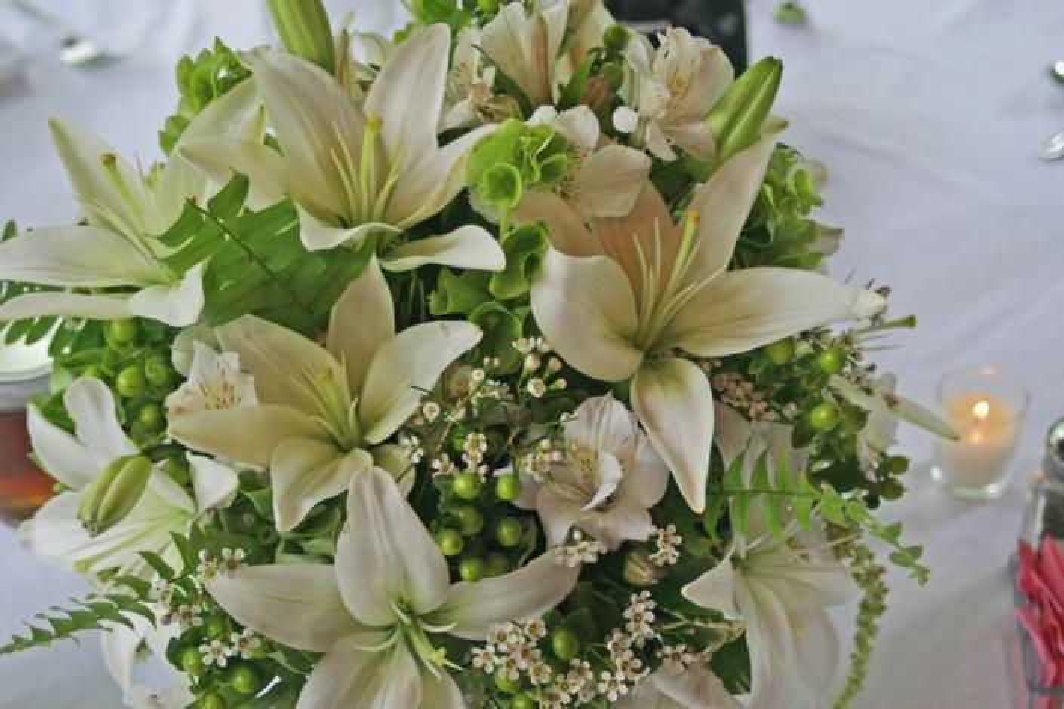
[request] Is the glass votive holder near column 978, row 430 small enough across to fit a 2.1 centimetres opening?
[reply] No.
[request] Which object, the small white waxflower cluster near column 743, row 397 or the glass votive holder near column 978, row 430, has more distance to the camera?
[reply] The glass votive holder.
[request] Give me the width of the unopened lily bud near column 744, row 107, please. Report lengths in cm. Spell it out.
[reply] Two centimetres.
[request] Along whichever side is longest, how long is the lily petal near column 765, row 309, in cm? Spell it out.
[reply] Nine centimetres.
